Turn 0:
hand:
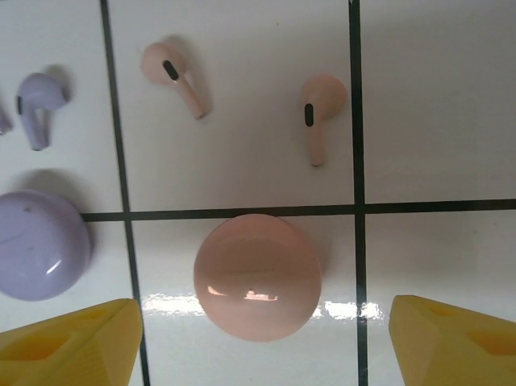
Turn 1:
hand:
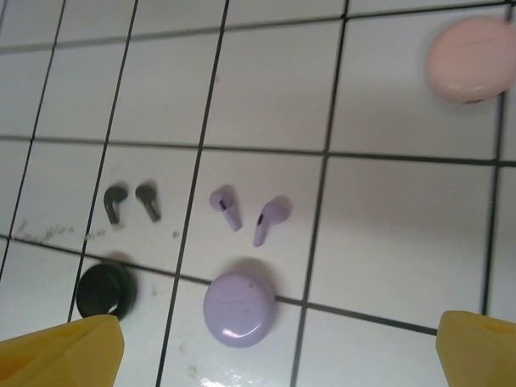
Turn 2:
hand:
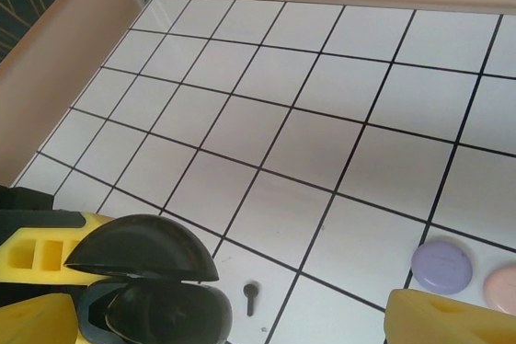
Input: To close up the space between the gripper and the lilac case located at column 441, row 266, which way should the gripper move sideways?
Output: right
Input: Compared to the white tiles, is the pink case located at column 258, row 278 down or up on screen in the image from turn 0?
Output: down
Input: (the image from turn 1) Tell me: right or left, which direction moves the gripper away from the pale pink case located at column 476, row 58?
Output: left
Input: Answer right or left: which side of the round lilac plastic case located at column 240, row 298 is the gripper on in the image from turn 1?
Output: right
